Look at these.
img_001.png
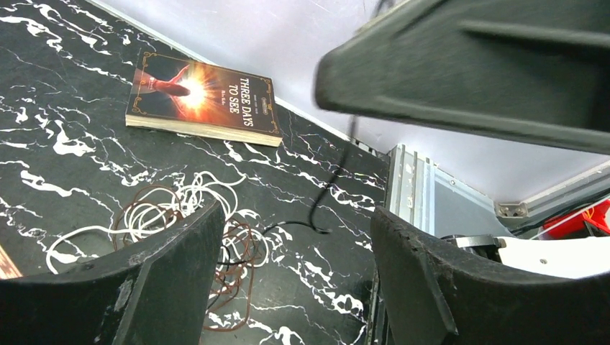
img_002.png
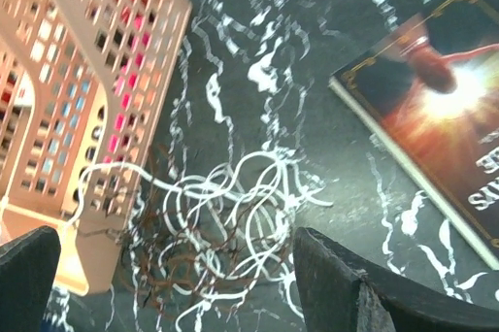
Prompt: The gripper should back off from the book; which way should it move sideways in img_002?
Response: left

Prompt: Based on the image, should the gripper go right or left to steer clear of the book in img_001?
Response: right

